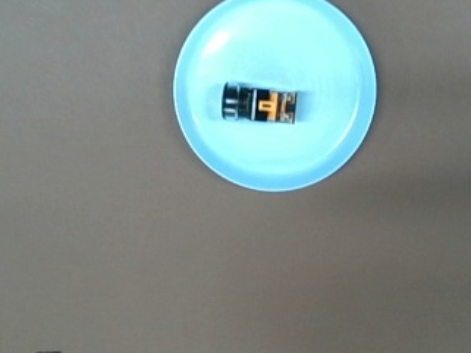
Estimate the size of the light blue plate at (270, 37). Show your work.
Actual span ≈ 18.5 cm
Opposite edges: (203, 160), (346, 17)
Apparent span = √((346 - 203)² + (160 - 17)²) = 202 px
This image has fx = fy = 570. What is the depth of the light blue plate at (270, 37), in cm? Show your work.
Depth = focal length · actual span / apparent span = 570 · 18.5 / 202 = 52.2 cm
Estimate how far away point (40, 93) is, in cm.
54.4
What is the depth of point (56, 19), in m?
0.529
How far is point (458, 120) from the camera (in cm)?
54.1
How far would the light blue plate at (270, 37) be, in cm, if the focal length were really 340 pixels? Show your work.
Depth = focal length · actual span / apparent span = 340 · 18.5 / 202 = 31.1 cm
